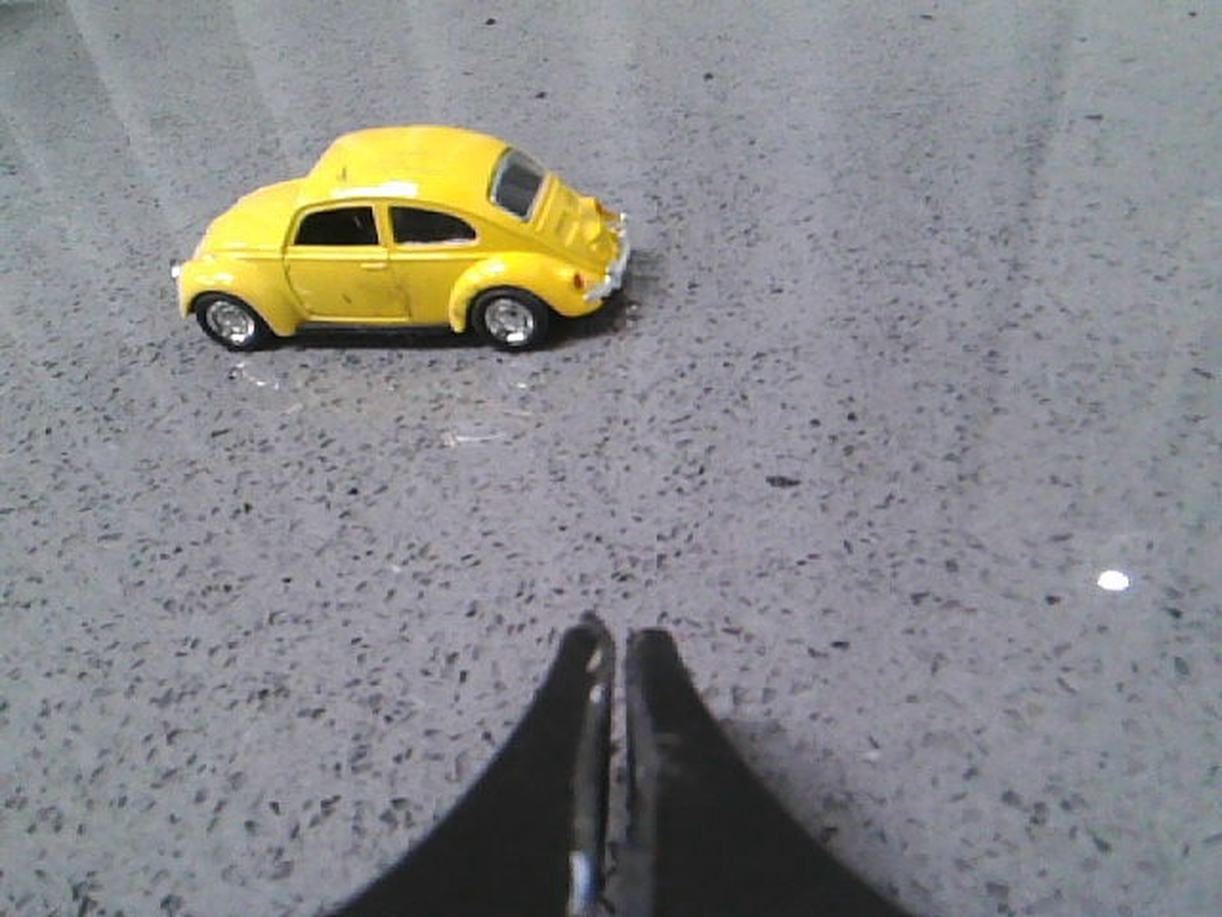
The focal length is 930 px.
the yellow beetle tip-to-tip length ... 101 millimeters
